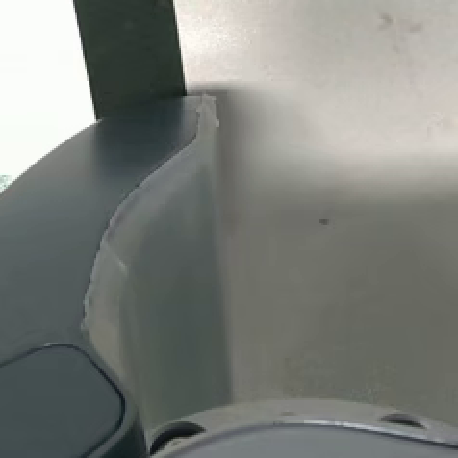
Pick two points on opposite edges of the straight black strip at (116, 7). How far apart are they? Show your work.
Real span ≈ 1.9 cm
Opposite edges: (76, 13), (171, 0)
Span in the image = sqrt((171 - 76)^2 + (13 - 0)^2) = 96 px
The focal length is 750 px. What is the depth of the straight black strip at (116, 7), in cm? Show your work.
Depth = focal length * real span / span in the image = 750 * 1.9 / 96 = 14.8 cm
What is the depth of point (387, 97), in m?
0.15
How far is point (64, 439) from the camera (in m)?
0.07
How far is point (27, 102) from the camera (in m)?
0.16
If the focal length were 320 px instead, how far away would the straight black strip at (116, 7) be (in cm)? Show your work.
Depth = focal length * real span / span in the image = 320 * 1.9 / 96 = 6.3 cm
